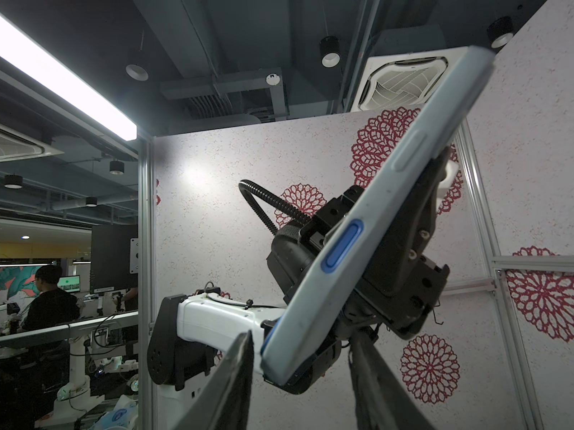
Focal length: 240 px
point (352, 120) z distance from camera: 0.801 m
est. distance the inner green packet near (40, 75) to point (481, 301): Inner green packet not visible
